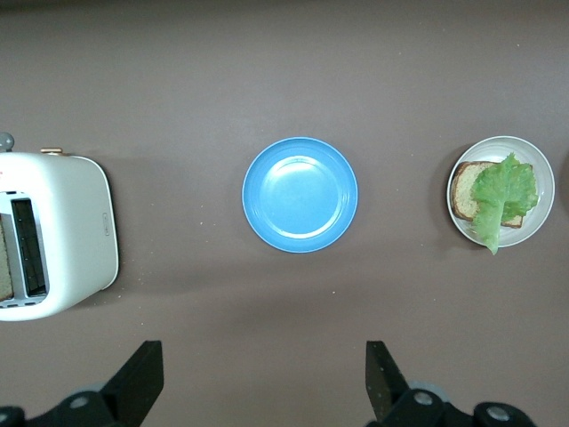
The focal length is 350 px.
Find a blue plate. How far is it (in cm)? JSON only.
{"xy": [299, 184], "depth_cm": 60.4}
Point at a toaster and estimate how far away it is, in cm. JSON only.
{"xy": [58, 239], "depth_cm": 44.6}
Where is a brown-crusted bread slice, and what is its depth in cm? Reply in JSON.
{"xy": [465, 206], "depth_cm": 60.9}
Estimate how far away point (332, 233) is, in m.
0.609
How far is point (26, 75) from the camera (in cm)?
57.2
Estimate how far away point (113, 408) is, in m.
0.110
